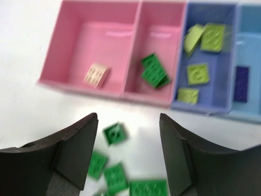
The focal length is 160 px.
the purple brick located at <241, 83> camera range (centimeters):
26.6
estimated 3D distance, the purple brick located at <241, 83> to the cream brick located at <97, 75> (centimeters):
25.4
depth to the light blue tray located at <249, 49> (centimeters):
28.4
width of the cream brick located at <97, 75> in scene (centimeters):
3.6
